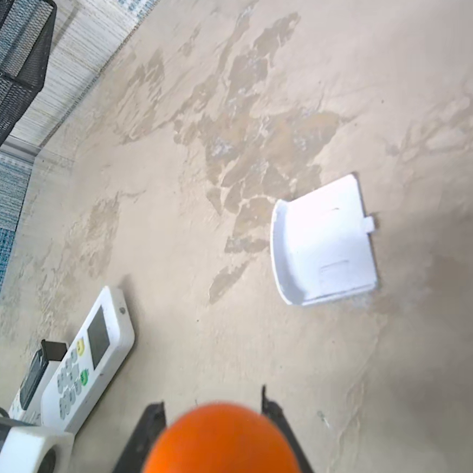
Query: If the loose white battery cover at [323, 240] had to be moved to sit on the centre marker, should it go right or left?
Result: left
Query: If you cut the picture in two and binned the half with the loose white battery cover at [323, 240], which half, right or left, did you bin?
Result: right
